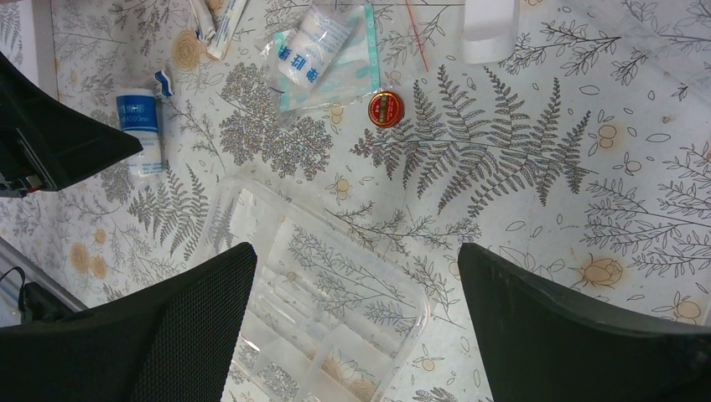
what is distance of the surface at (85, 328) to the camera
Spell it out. six centimetres
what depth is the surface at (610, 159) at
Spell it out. twenty-one centimetres
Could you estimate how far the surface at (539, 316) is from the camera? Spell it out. eight centimetres
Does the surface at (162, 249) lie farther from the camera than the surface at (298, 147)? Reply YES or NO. YES
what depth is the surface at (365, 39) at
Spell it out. twenty-seven centimetres
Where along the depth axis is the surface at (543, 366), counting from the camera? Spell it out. eight centimetres
